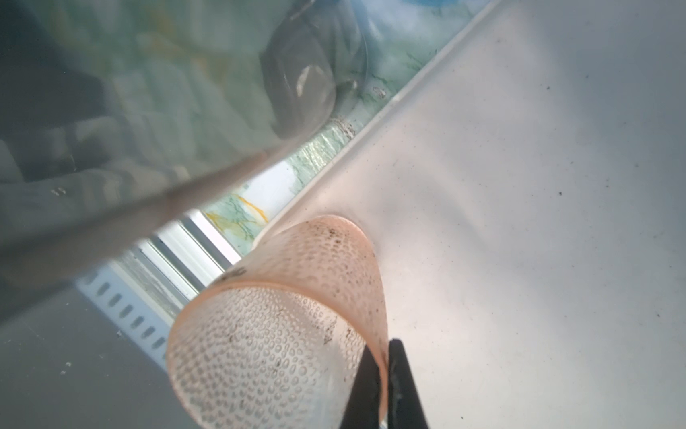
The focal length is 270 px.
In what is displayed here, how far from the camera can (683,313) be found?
0.127 metres

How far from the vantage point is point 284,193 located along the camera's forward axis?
0.165m

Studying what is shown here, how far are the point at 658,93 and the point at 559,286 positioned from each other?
9.6 centimetres

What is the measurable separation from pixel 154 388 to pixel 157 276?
0.101m

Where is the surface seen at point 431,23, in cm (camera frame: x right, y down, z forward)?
(4.1, -8.2, 11.7)

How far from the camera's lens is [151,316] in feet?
0.716

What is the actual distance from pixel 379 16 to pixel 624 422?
10.34 inches

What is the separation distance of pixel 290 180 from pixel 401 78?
80 mm

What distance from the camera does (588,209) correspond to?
12.5 cm

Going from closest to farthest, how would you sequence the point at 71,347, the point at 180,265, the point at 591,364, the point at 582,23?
the point at 582,23
the point at 591,364
the point at 180,265
the point at 71,347

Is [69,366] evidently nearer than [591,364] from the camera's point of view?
No

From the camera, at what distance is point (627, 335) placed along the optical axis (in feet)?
0.453

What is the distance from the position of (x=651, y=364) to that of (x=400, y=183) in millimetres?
174

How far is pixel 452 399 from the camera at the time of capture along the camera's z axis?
7.05 inches

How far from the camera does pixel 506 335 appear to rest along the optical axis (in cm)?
15.5

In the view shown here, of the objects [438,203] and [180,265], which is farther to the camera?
[180,265]

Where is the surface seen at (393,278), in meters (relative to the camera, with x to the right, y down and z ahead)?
(0.032, 0.036, 0.163)

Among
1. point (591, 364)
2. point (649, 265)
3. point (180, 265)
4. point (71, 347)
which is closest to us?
point (649, 265)

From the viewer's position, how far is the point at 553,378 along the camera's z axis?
156 mm

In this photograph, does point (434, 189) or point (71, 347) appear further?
point (71, 347)

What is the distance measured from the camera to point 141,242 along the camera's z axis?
0.655 feet

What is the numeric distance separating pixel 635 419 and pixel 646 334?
0.060 metres

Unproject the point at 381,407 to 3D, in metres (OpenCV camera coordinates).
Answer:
(0.012, 0.056, 0.086)
